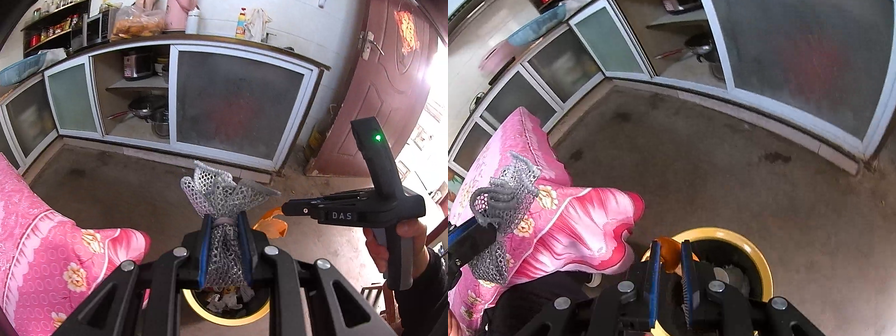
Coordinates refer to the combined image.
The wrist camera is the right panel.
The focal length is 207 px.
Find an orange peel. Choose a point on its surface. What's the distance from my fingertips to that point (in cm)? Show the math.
Where the fingertips would meet: pixel (672, 250), depth ≈ 12.9 cm
Orange peel: pixel (671, 258), depth ≈ 12.3 cm
Ahead = object depth - fingertip depth = 12.3 - 12.9 = -0.6 cm
Right of the fingertips ≈ -0.1 cm
Down from the fingertips ≈ 0.3 cm
Straight-line distance = √(ahead² + right² + down²) = √((-0.6)² + (-0.1)² + 0.3²) = 0.7 cm
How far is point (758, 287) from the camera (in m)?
0.362
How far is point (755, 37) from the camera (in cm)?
46.4
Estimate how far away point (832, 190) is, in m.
0.580
